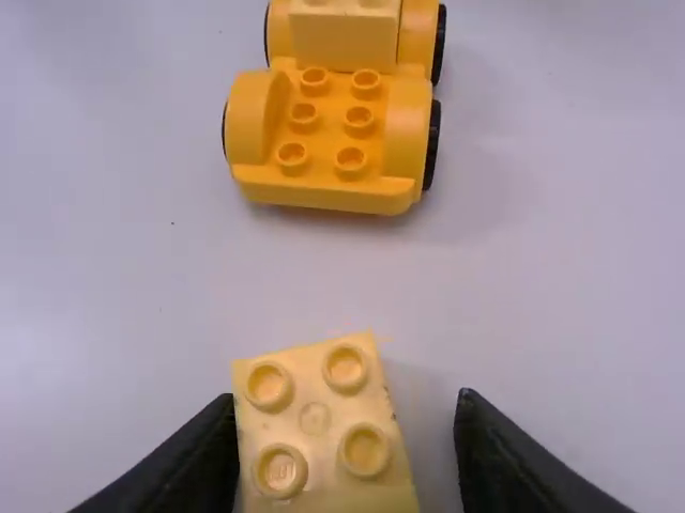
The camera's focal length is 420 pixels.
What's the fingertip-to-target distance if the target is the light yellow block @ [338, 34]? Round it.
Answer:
0.11 meters
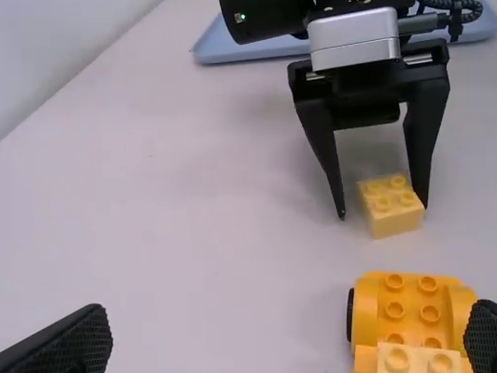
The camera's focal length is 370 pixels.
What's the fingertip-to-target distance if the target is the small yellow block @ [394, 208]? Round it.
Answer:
0.15 meters
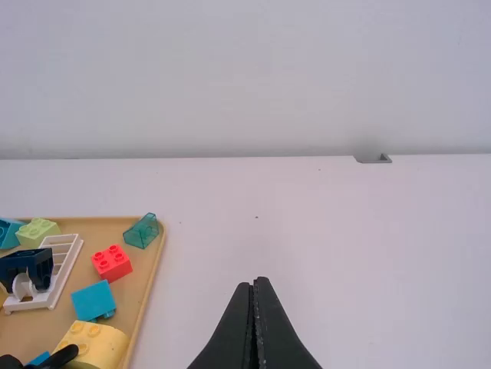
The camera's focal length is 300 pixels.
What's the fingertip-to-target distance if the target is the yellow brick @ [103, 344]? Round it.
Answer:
0.22 meters
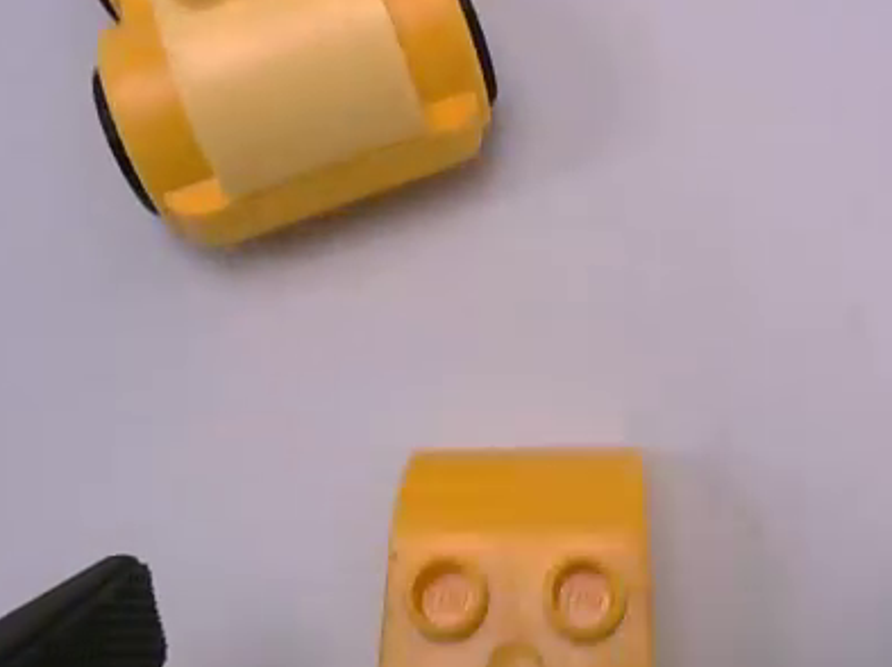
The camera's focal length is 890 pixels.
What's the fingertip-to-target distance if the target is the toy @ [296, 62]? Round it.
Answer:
0.08 meters
